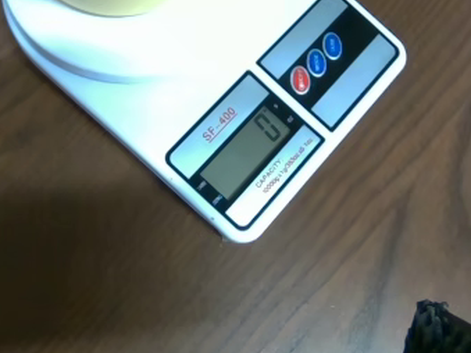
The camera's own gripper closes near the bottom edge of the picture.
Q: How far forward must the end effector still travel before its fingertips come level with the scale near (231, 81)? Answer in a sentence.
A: The approach depth from the fingertips to the scale near (231, 81) is about 16.6 centimetres.
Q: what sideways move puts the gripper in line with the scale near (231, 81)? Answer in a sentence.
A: Taken left-right from the claw, the scale near (231, 81) is located 1.7 centimetres right.
